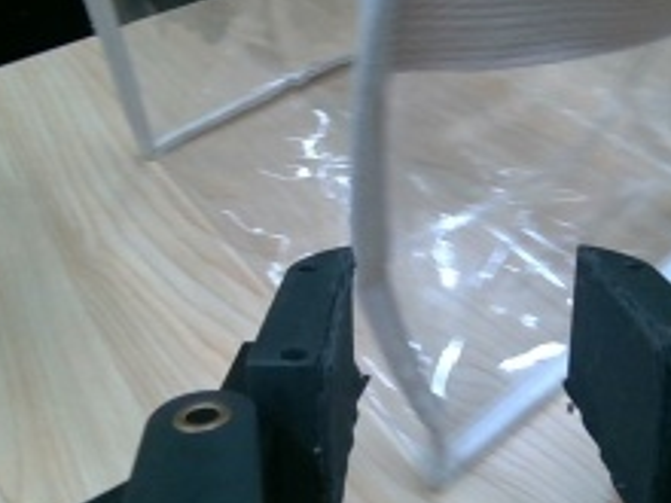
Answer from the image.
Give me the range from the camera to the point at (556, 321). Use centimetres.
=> Approx. 26.1cm
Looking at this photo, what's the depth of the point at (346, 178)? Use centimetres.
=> Approx. 34.1cm
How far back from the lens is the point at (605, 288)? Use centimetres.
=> Approx. 8.4cm
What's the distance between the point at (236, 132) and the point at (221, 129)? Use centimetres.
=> Approx. 1.1cm
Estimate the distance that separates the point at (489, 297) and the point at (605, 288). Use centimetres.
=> Approx. 19.3cm
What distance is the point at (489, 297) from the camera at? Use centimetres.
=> Approx. 27.4cm
